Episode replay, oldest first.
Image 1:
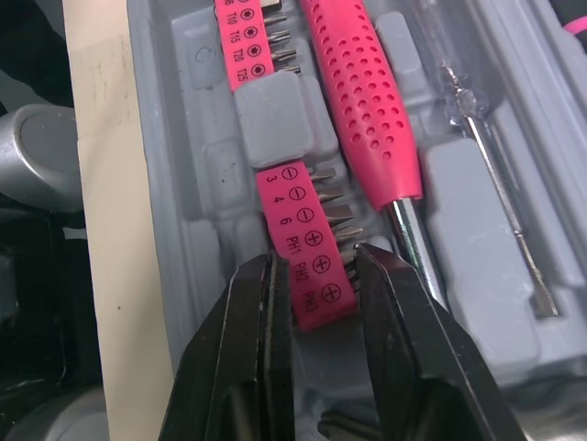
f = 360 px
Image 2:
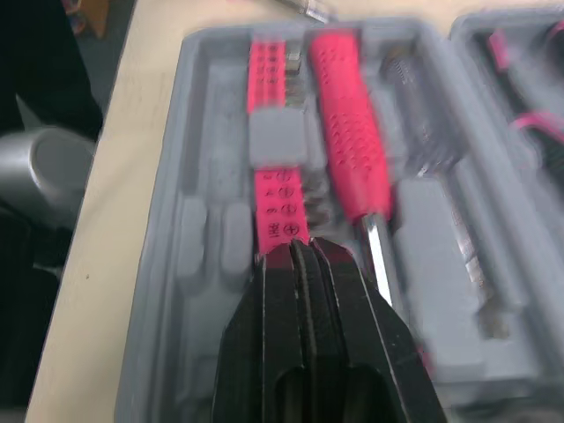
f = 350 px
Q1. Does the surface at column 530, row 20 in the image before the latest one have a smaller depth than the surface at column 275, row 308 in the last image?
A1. no

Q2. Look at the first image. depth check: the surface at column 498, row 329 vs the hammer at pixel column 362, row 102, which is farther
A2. hammer at pixel column 362, row 102

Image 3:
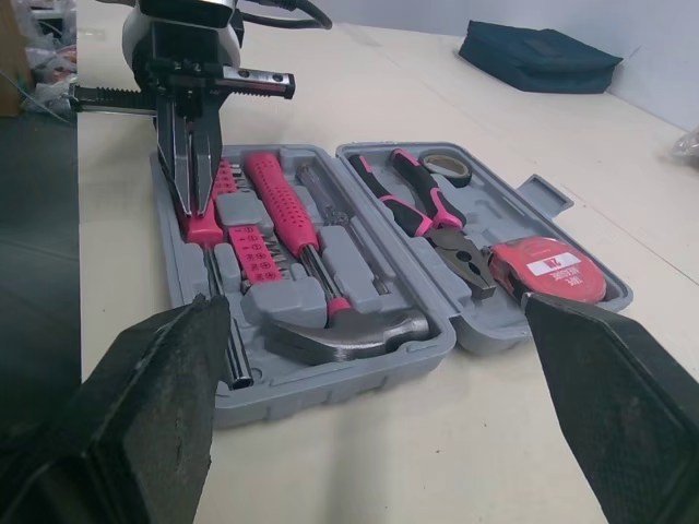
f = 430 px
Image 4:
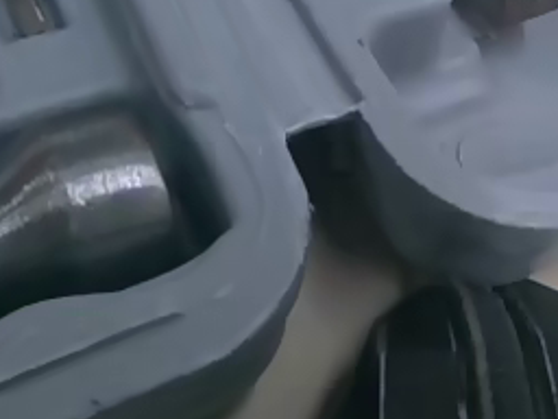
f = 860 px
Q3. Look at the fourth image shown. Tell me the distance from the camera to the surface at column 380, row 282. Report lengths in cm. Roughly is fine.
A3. 10

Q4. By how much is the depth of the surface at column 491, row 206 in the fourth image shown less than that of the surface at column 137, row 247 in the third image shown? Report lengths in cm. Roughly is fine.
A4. 15

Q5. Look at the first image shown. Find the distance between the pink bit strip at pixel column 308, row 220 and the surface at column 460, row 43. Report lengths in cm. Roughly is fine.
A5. 7

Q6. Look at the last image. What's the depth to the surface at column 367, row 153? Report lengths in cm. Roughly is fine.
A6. 9

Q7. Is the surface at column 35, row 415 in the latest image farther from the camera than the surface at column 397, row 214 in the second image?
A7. no

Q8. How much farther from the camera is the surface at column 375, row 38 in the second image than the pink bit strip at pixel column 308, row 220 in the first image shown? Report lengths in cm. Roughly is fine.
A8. 6

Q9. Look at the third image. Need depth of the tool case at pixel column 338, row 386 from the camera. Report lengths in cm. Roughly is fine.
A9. 17

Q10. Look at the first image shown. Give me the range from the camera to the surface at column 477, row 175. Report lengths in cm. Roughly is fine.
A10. 10

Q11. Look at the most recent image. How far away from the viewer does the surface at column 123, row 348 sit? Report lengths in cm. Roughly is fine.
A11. 7

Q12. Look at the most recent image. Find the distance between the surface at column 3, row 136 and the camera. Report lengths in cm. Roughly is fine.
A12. 9

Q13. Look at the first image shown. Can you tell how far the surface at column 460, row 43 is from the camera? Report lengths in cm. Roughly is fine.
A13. 11

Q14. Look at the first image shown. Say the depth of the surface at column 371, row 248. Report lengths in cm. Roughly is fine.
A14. 10

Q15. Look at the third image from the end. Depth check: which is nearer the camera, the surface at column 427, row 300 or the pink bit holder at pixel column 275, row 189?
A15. surface at column 427, row 300

